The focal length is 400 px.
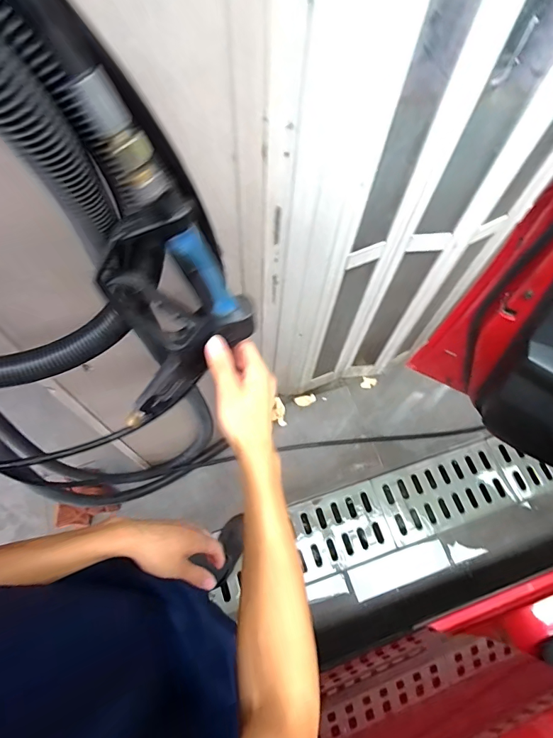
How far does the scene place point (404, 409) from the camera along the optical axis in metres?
2.703

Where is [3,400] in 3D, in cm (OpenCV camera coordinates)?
(-95.7, 11.1, 139.5)

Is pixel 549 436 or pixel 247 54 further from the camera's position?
pixel 549 436

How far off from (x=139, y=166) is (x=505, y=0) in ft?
1.973

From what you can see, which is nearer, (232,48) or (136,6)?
(136,6)

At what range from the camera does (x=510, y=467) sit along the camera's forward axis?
1586mm

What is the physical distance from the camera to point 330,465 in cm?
156.4

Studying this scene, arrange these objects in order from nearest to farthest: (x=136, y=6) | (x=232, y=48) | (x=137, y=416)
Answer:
(x=136, y=6), (x=232, y=48), (x=137, y=416)

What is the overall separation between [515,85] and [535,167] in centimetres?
26.3

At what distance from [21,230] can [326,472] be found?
1309 millimetres

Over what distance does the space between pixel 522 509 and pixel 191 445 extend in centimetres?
140.0

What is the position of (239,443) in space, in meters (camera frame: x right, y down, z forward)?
(-0.041, 0.081, 0.434)

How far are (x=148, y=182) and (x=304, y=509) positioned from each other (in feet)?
4.517

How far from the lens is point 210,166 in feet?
1.593

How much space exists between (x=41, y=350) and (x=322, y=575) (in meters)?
1.283

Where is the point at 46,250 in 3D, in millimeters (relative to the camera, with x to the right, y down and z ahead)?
(-297, -153, 512)

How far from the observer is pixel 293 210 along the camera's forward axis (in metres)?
0.755

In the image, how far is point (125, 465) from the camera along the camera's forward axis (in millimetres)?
1515

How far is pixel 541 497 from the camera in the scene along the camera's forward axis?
1.595 metres

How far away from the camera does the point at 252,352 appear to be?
0.471 m

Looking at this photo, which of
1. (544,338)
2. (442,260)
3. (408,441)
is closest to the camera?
(544,338)

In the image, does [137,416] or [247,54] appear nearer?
[247,54]

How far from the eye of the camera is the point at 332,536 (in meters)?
1.443
